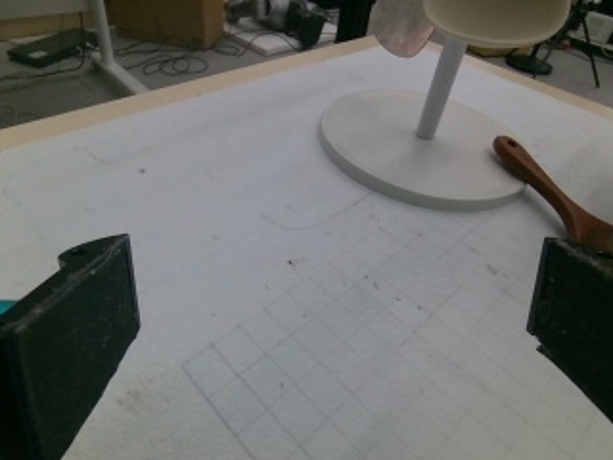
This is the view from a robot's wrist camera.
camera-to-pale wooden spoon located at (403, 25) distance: 0.33 m
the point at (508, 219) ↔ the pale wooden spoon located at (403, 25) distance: 0.18 m
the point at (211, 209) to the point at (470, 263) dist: 0.20 m
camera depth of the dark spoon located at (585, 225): 0.32 m
